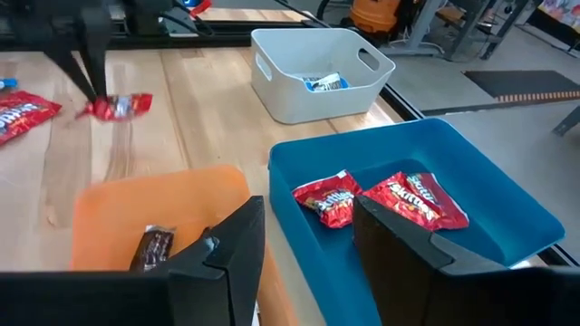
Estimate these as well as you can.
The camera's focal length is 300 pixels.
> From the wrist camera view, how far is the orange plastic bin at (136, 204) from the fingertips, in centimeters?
about 20.2 cm
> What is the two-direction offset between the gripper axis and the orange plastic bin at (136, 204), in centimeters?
14.2 cm left / 6.7 cm down
